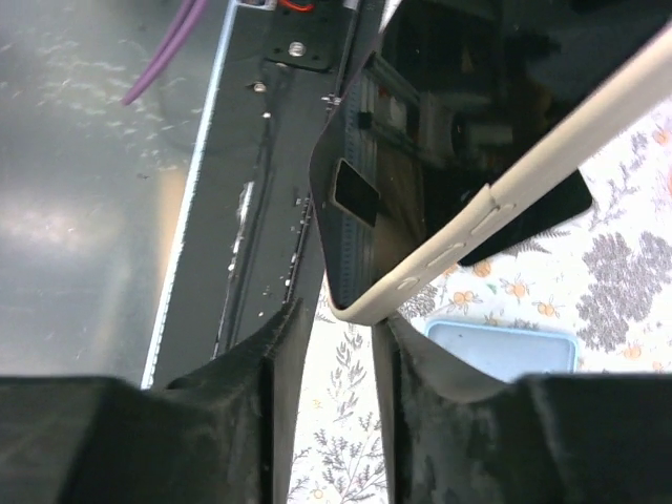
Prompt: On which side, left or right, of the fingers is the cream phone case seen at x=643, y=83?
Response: That's right.

